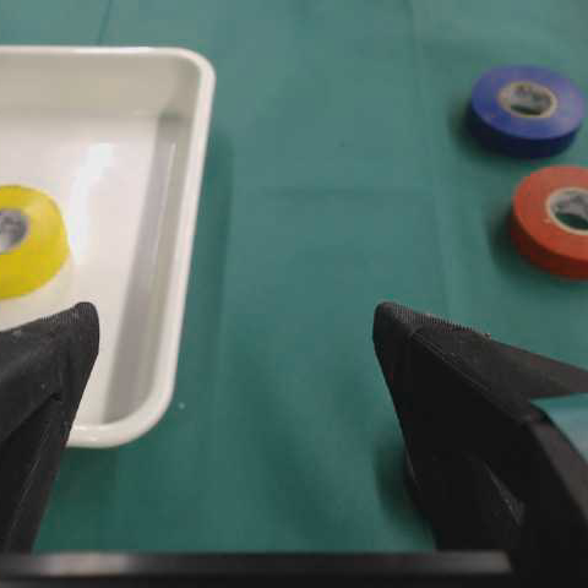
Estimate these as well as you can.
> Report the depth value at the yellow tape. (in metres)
0.465
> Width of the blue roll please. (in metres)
0.071
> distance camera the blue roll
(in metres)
0.525
